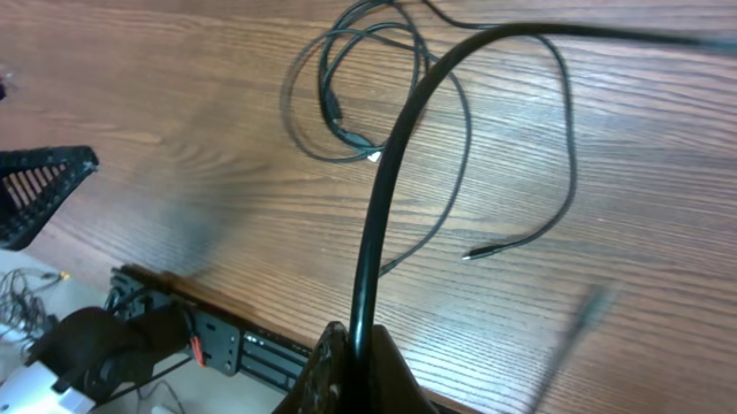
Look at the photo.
What's the spatial distance between the spot at (671, 29) and the spot at (518, 60) (millimeters)? Return JSON. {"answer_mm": 110}
In this photo, does the spot at (503, 253) lie less than 800 mm from the point the shot was taken from? Return JSON. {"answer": true}
What is the distance between the camera and the spot at (671, 29) (millimeters)? Return JSON. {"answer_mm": 287}
